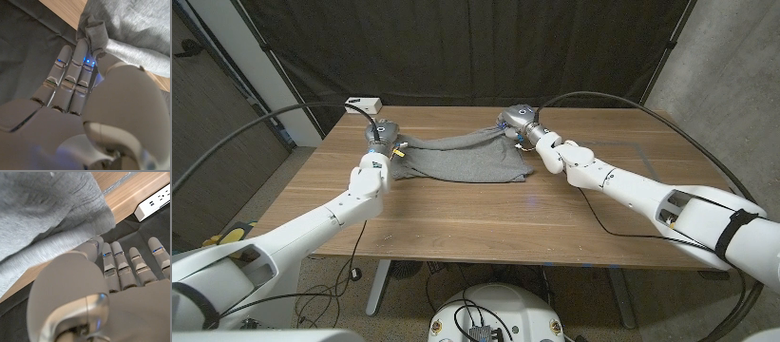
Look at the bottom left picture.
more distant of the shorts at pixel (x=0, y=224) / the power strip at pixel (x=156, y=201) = power strip
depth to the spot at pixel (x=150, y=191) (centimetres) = 35.4
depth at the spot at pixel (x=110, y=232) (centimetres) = 49.2
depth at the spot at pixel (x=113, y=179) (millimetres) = 203
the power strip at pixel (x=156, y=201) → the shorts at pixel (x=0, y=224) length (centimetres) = 45.3
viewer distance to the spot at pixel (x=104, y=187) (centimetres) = 21.2
